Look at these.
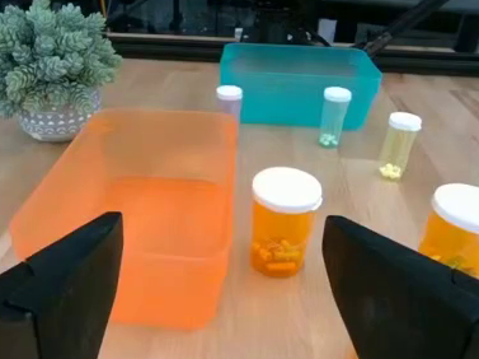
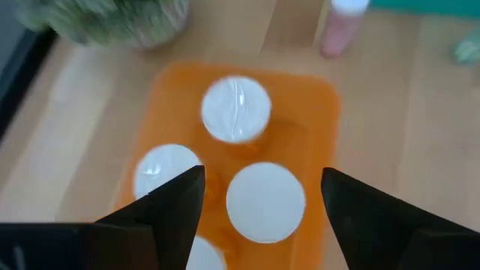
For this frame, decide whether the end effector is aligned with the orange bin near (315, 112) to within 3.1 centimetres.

No

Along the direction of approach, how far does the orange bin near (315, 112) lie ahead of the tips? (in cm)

Approximately 8.6 centimetres.

